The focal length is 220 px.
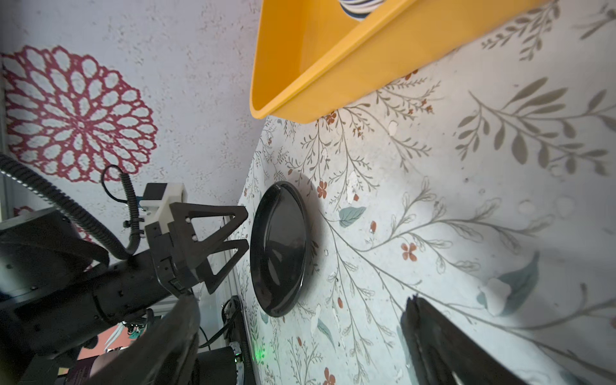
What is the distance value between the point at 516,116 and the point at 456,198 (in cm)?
4.7

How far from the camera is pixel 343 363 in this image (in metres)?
0.175

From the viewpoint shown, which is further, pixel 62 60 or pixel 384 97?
pixel 62 60

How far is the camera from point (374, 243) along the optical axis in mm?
168

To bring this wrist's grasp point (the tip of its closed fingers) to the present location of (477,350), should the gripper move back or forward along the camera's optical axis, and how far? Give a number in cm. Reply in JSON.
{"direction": "back", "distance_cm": 3.0}

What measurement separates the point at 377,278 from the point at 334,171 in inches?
4.04

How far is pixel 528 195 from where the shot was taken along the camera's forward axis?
10.2cm

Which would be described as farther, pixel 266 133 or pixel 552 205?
pixel 266 133

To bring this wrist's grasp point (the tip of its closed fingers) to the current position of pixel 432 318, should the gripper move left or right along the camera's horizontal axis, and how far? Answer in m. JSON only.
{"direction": "right", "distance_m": 0.047}

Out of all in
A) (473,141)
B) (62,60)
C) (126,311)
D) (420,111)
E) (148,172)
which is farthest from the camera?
(148,172)

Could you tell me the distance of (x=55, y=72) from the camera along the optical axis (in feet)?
1.040

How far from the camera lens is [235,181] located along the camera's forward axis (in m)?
0.522

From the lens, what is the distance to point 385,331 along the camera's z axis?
0.150m

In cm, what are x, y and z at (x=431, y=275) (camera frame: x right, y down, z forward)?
(7.7, 5.0, 13.2)

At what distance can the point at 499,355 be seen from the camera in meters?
0.102

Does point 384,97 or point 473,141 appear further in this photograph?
point 384,97

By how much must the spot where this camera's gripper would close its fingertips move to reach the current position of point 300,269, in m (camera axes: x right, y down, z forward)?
(-0.005, 0.031, 0.134)

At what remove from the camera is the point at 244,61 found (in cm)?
41.1

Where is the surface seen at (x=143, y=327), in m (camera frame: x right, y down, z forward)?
(-0.183, 0.148, 0.242)

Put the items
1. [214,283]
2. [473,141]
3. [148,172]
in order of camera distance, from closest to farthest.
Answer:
[473,141] < [214,283] < [148,172]

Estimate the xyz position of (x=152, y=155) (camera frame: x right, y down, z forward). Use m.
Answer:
(-0.301, -0.058, 0.421)

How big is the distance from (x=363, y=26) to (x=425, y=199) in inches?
4.04

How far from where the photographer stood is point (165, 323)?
7.4 cm

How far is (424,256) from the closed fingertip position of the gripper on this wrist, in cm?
8.8

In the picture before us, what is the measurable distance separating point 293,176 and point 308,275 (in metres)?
0.118

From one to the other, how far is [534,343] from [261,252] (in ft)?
0.884

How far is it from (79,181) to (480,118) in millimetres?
580
